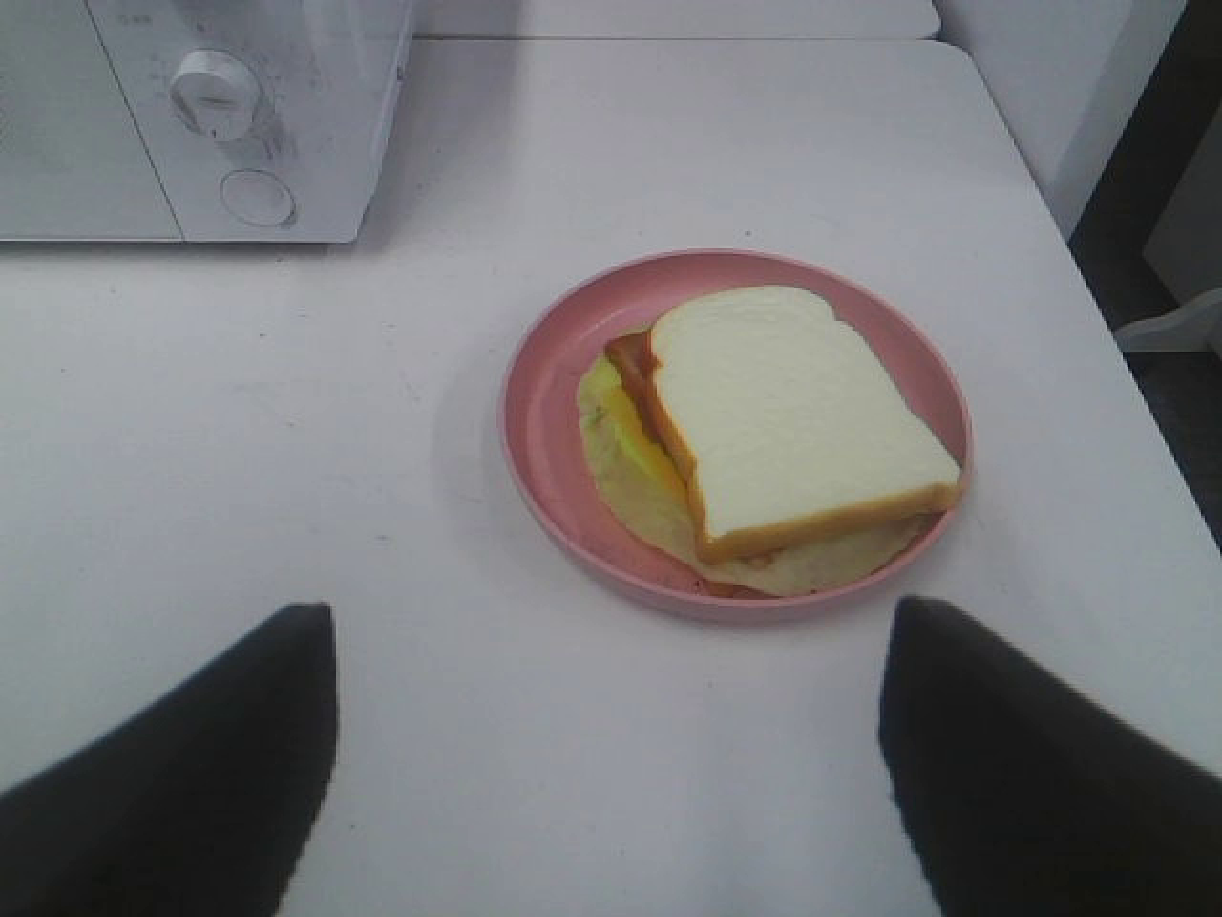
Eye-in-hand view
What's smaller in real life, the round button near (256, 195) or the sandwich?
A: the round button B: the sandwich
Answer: A
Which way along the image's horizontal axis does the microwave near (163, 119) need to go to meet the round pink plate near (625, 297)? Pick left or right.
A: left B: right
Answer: B
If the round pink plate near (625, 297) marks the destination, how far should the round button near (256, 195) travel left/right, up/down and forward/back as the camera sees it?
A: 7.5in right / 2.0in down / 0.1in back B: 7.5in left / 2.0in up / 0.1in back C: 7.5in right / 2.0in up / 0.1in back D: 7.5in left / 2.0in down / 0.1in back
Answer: A
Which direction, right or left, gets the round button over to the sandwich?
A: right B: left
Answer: A
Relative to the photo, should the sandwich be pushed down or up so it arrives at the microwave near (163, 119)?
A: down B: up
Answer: B
